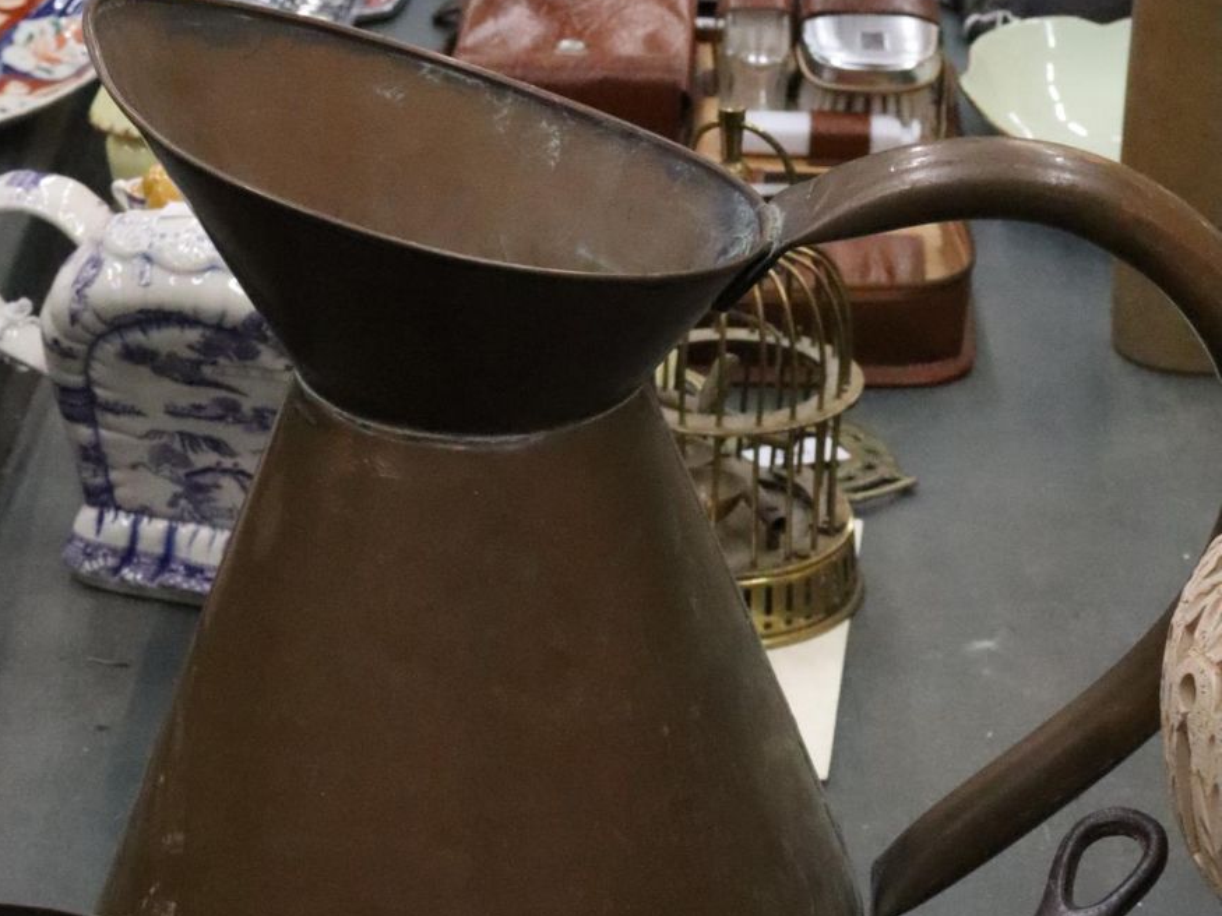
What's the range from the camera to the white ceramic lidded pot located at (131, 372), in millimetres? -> 1509 millimetres, roughly.
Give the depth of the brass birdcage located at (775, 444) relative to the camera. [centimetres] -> Looks like 154.4 centimetres.
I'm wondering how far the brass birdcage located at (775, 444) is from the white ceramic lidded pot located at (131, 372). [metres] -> About 0.222 metres.
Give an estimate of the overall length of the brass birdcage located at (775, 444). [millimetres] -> About 170 millimetres.
